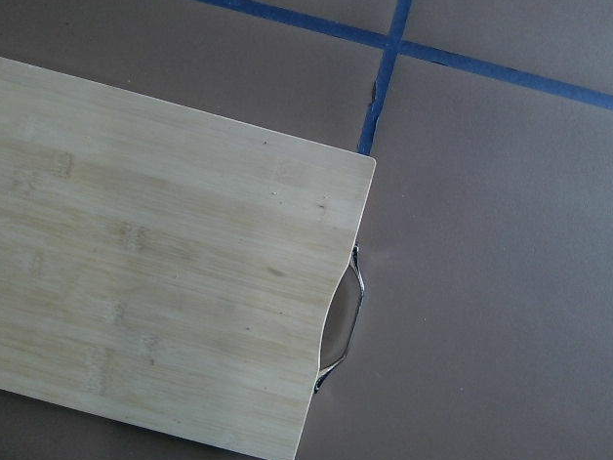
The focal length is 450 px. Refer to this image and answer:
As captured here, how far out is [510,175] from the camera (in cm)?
33.9

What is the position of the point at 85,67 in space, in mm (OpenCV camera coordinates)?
(-166, -122, 339)

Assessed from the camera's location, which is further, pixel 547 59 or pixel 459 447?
pixel 459 447

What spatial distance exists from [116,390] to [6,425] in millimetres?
98

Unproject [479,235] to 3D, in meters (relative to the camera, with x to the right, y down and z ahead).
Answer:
(0.132, 0.004, 0.343)

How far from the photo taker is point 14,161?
1.088 ft

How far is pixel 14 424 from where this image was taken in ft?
1.17

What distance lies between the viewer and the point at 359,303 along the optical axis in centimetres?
34.7

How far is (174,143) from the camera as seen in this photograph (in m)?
0.33

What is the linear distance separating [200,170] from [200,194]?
1.8 centimetres

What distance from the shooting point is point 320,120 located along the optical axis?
339mm

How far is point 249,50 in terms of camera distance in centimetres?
33.6

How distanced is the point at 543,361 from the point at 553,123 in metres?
0.18

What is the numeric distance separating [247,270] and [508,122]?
22.4 cm

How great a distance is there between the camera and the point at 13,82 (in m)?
0.33

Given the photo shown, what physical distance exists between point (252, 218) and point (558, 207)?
0.760ft

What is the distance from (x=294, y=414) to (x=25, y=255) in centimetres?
23.5

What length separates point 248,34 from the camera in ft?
1.10

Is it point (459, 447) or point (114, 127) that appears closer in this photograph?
point (114, 127)

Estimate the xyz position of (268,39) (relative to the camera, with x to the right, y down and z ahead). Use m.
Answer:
(-0.028, -0.142, 0.336)
